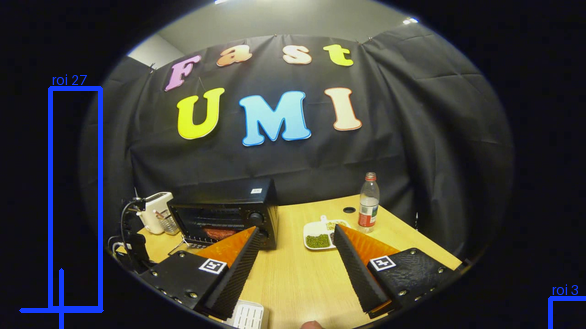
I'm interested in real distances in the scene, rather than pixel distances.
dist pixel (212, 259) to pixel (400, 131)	0.97 metres.
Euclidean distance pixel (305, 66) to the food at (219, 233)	0.96 metres.
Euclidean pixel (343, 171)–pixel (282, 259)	0.54 metres.
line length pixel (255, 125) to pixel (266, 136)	0.08 metres.
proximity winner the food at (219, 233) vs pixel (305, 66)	The food at (219, 233).
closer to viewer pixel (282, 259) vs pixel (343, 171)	Pixel (282, 259).
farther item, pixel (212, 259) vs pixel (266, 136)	Pixel (266, 136).
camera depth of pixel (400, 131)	0.69 metres.
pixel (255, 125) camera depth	0.66 metres.
